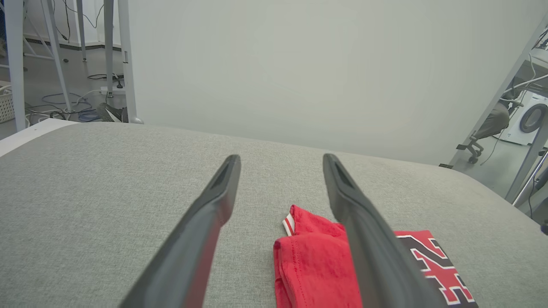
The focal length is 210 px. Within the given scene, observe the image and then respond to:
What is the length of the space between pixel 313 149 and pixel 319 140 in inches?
9.73

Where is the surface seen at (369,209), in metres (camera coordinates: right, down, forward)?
(0.034, 0.022, 0.073)

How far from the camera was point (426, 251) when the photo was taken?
24.7 cm

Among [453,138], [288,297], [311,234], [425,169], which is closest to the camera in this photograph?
[288,297]

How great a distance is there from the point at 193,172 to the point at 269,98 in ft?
1.366

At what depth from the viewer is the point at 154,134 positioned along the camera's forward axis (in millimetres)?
420

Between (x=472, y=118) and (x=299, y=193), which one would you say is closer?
(x=299, y=193)

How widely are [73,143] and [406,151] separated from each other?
95.0 centimetres

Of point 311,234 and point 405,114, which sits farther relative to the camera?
point 405,114

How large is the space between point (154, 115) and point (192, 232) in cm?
75.6

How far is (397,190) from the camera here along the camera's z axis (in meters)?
0.409

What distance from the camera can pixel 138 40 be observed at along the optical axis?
590 mm

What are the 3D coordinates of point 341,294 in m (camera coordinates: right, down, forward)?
(0.063, 0.137, 0.190)

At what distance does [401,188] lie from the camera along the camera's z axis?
1.372 feet

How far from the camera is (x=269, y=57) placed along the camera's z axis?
2.026 feet

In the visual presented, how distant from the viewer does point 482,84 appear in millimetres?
652

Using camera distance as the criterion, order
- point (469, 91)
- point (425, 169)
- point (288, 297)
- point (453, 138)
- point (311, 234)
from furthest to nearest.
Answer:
point (453, 138)
point (469, 91)
point (425, 169)
point (311, 234)
point (288, 297)

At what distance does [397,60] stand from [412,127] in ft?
0.813

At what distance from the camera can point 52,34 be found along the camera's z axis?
3.100ft

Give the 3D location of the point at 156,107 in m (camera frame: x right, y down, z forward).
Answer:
(-0.389, -0.133, 0.692)

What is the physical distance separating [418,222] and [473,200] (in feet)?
0.776

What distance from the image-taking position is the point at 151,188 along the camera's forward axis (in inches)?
11.21

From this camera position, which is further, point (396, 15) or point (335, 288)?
point (396, 15)
